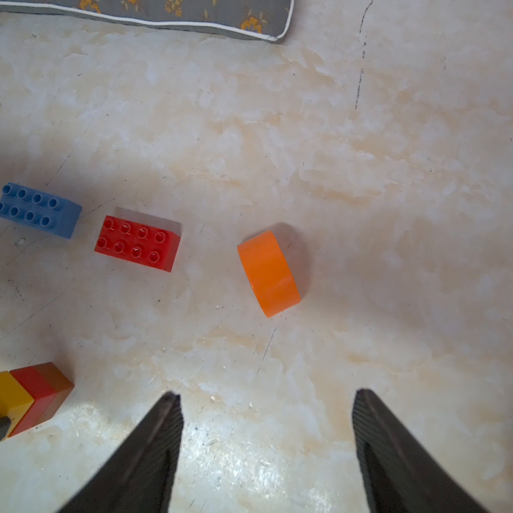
What does the orange half-round plastic brick measure across? I need it in centimetres.

3.2

how long is the orange half-round plastic brick actually, not in the image
I need it in centimetres.

6.0

